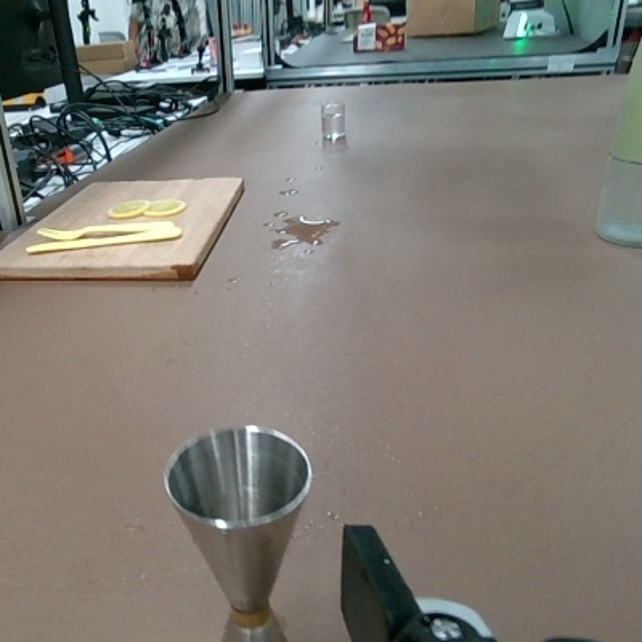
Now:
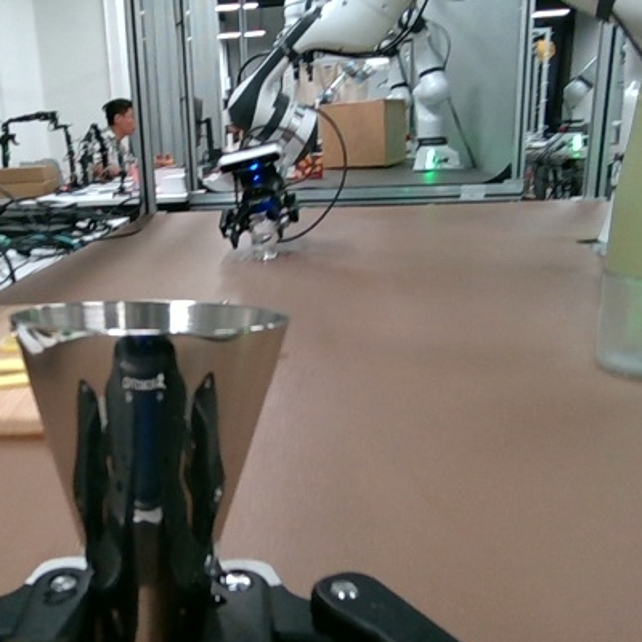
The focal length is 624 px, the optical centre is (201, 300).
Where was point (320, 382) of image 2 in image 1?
[361, 244]
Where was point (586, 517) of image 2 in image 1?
[533, 335]
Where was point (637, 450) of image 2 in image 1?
[595, 295]
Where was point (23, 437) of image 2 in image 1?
[135, 278]
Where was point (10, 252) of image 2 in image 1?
[104, 133]
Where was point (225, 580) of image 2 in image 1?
moved
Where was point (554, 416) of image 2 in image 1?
[541, 271]
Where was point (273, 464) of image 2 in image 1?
[316, 299]
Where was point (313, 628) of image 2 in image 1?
on the gripper
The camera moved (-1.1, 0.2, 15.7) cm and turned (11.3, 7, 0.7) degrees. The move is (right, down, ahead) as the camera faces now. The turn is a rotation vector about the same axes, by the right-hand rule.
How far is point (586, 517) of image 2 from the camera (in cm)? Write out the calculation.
Same point in image 1: (533, 335)
Lens distortion: small
With the camera's turn undone = (533, 335) rotated by (-11.3, -7, -0.7) degrees = (450, 453)
Shift in x = 450 − 586 = -136 px
Pixels from centre = 450 − 201 = 249 px
Depth = (focal length × move right − pixels from centre × move ahead) / shift = (624 × (-1.1) − 249 × 15.7) / (-136) = (-686.4 − 3909.3) / (-136) = -4595.7 / (-136) = 33.8 cm
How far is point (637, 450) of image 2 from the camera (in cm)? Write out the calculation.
Same point in image 1: (595, 295)
Lens distortion: small
With the camera's turn undone = (595, 295) rotated by (-11.3, -7, -0.7) degrees = (502, 412)
Shift in x = 502 − 637 = -135 px
Pixels from centre = 502 − 201 = 301 px
Depth = (focal length × move right − pixels from centre × move ahead) / shift = (624 × (-1.1) − 301 × 15.7) / (-135) = (-686.4 − 4725.7) / (-135) = -5412.1 / (-135) = 40.1 cm
